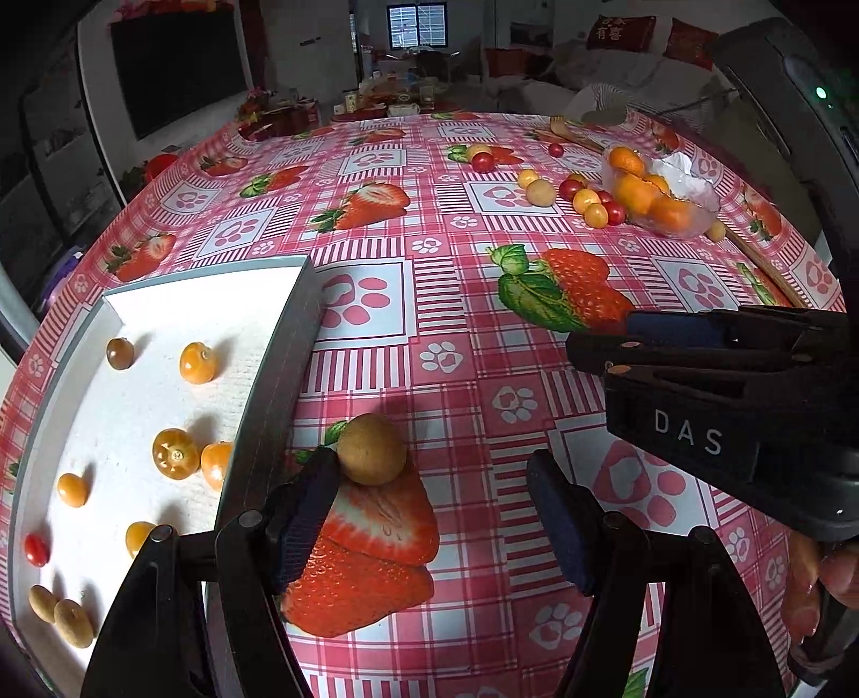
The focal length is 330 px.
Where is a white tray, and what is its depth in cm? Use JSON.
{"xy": [234, 306], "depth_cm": 17.2}
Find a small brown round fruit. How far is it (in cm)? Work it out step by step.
Pixel: (371, 451)
Opposite edges: (351, 420), (388, 481)
Apparent size = √((388 − 351)² + (481 − 420)²) = 71 px
True size ≈ 2.5 cm
Depth = focal length × true size / apparent size = 330 × 2.5 / 71 = 11.6 cm
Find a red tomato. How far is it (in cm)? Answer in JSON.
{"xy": [481, 163], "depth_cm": 27.8}
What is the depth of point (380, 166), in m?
0.306
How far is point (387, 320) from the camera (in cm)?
17.2
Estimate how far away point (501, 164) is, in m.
0.308
